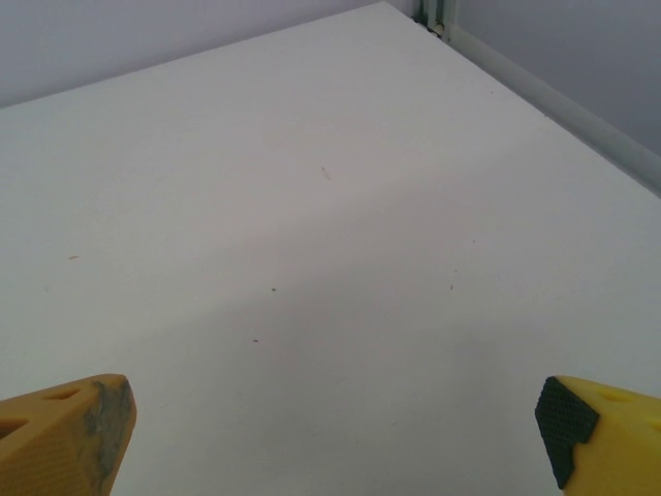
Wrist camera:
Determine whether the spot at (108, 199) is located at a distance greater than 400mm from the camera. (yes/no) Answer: no
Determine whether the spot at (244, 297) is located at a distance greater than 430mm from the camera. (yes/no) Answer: no
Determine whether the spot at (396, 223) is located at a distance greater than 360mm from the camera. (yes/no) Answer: no
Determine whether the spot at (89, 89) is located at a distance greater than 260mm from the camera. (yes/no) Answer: yes
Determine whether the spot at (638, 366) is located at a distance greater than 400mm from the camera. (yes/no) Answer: no
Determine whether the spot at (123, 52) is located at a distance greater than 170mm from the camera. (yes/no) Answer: yes
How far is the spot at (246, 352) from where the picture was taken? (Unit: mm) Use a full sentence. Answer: Seen from the camera, the spot at (246, 352) lies at a depth of 183mm.
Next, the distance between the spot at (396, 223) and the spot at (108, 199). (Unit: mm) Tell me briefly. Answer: Straight-line distance, the spot at (396, 223) to the spot at (108, 199): 188mm.
